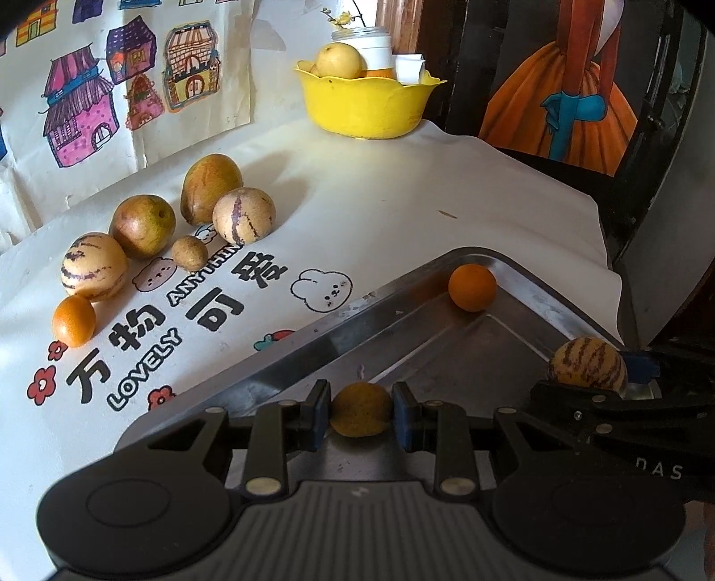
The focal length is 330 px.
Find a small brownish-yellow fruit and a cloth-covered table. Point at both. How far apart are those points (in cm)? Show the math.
Small brownish-yellow fruit: at (361, 409), depth ≈ 13.6 cm
Cloth-covered table: at (402, 188), depth ≈ 33.4 cm
Difference across the image ≈ 17.7 cm
Depth difference = 33.4 − 13.6 = 19.8 cm
Total distance = √(difference across the image² + depth difference²) = √(17.7² + 19.8²) = 26.6 cm
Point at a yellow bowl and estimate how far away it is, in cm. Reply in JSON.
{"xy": [367, 107], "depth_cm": 36.0}
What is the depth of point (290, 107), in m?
0.444
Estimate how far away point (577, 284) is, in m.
0.255
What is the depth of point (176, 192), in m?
0.302
